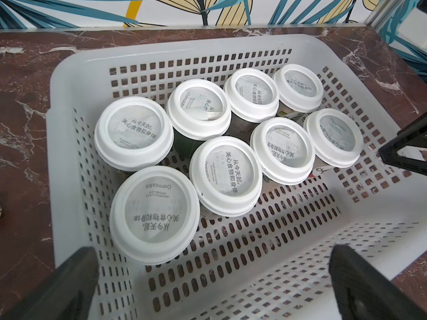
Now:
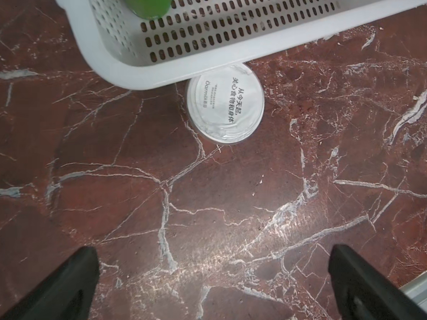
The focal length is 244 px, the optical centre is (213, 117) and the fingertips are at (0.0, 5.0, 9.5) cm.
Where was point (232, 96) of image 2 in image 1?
out of view
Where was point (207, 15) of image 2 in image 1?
[214, 241]
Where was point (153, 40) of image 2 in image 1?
[157, 282]
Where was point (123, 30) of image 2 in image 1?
[127, 288]
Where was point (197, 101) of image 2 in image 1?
out of view
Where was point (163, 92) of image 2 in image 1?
out of view
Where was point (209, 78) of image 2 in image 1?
out of view
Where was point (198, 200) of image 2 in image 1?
out of view
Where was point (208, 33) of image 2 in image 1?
[217, 263]
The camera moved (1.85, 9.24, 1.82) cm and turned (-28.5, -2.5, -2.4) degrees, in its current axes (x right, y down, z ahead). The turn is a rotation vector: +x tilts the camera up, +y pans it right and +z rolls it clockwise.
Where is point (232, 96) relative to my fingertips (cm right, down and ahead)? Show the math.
Same point in image 1: out of view, so can't triangulate
Depth ~ 21.9 cm
Right of the camera ~ 1.7 cm
Down from the camera ~ -1.7 cm
From the fingertips = (right, down, depth) - fingertips = (1.7, -1.7, 21.9) - (0.0, 5.0, 9.5) = (1.7, -6.7, 12.4) cm
Would closing now pinch that exact spot? no
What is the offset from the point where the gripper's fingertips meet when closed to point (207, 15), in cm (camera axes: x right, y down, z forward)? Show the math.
Same point in image 1: (214, 241)
Lens distortion: small, but non-square pixels can throw off triangulation
Depth ~ 27.6 cm
Right of the camera ~ -0.6 cm
Down from the camera ~ -10.8 cm
From the fingertips = (right, down, depth) - fingertips = (-0.6, -10.8, 27.6) - (0.0, 5.0, 9.5) = (-0.6, -15.8, 18.1) cm
Would closing now pinch that exact spot? no
